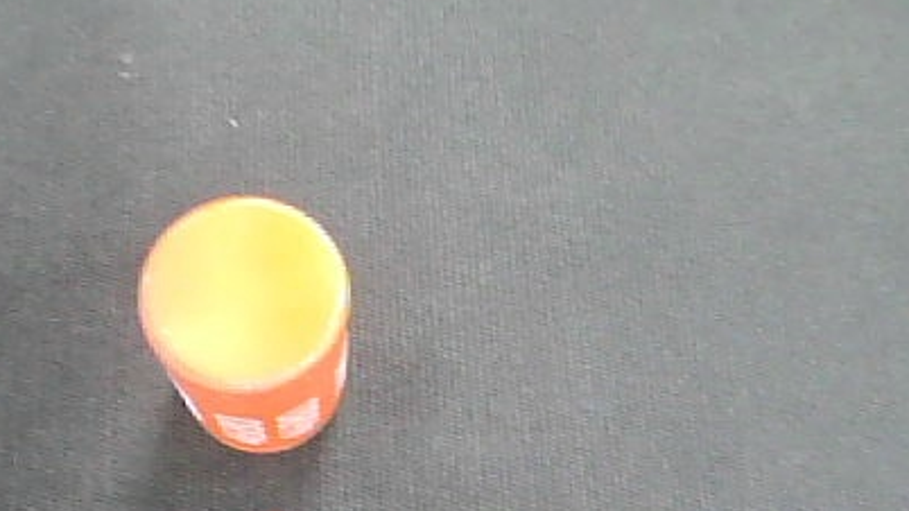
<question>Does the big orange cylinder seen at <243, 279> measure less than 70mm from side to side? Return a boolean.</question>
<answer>True</answer>
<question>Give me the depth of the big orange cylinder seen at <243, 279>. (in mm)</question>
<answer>244</answer>
